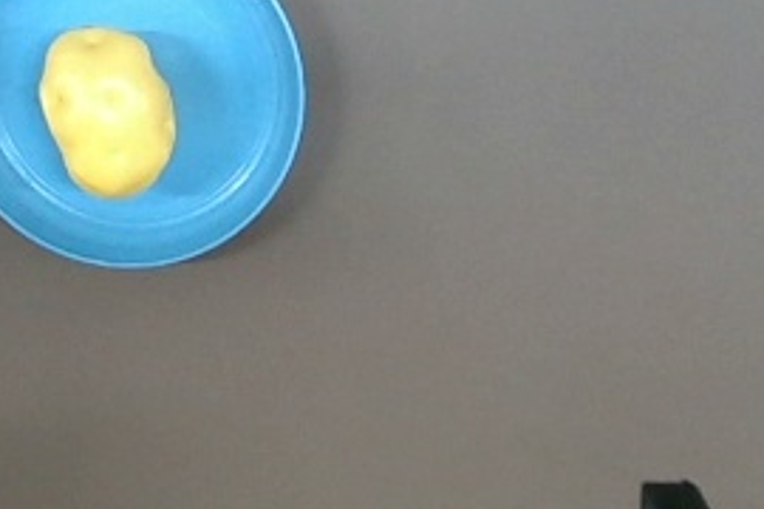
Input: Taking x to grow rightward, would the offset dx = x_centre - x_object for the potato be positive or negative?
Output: Positive.
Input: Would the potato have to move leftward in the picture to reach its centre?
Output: No.
